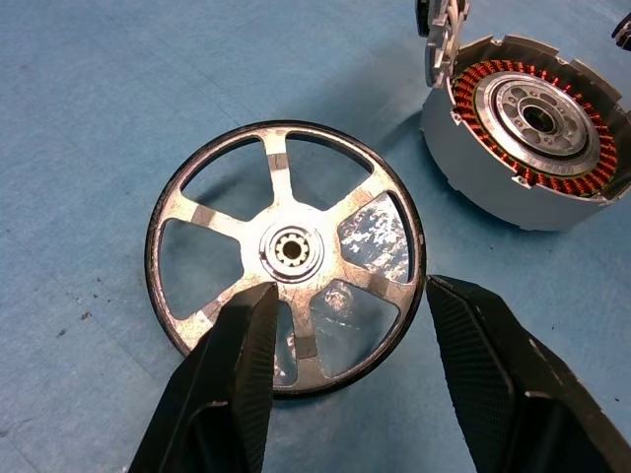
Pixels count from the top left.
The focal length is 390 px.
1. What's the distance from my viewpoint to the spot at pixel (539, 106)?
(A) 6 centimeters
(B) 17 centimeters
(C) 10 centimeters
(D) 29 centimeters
(B)
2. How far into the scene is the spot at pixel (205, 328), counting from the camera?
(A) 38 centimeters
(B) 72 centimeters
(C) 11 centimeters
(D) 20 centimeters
(C)
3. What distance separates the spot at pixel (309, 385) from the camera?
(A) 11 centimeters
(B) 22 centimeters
(A)
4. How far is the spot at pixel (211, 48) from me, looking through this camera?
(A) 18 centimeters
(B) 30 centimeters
(A)
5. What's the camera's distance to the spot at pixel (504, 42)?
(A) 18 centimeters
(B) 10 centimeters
(A)
